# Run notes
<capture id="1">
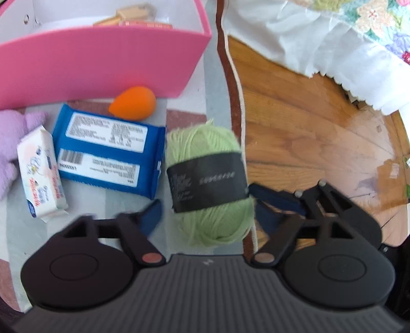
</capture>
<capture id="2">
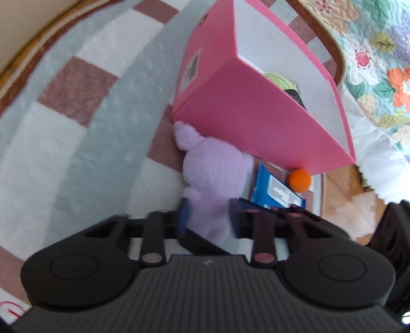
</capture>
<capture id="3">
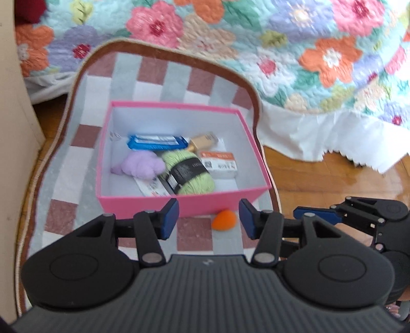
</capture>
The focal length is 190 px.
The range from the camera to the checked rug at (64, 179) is 12.6 in.
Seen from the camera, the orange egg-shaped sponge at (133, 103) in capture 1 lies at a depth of 7.4 in.
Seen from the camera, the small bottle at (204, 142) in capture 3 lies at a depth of 17.5 in.
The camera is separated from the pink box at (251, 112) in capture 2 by 6.6 in.
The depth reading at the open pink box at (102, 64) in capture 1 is 6.0 in.
